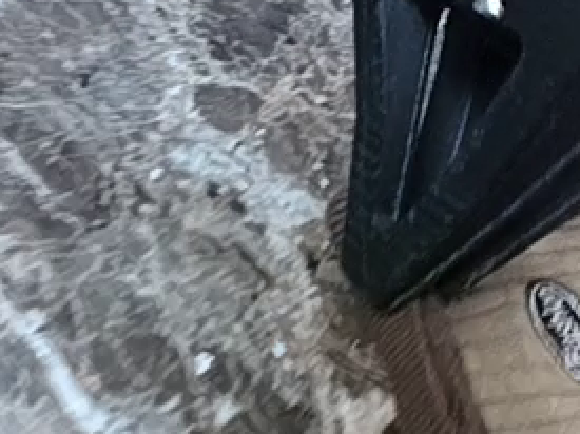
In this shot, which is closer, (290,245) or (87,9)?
(290,245)

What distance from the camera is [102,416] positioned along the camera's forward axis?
0.459 feet

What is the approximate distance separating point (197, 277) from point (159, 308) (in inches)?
0.44

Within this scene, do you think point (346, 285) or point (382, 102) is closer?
point (382, 102)

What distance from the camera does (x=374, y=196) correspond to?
14.1 centimetres

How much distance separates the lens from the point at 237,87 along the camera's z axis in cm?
18.5

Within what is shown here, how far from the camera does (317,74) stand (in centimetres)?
19.0

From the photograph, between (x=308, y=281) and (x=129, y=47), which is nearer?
(x=308, y=281)

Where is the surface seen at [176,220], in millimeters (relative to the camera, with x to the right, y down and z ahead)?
(-26, 1, 164)

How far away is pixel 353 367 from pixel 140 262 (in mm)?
52

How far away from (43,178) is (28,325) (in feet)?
0.122

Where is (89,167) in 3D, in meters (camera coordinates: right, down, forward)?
(-0.048, -0.012, 0.168)

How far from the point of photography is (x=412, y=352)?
153mm

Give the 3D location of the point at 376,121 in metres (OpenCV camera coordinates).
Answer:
(0.017, -0.018, 0.138)

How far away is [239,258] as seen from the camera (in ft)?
0.529

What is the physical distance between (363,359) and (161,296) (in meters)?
0.046

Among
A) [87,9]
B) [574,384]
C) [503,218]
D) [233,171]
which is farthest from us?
[87,9]

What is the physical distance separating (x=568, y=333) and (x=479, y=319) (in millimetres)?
22

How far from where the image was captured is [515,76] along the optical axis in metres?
0.109

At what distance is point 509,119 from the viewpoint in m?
0.112

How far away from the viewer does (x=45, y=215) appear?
0.160 metres

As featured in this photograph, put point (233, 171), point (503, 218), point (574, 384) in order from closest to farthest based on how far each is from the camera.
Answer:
1. point (503, 218)
2. point (574, 384)
3. point (233, 171)
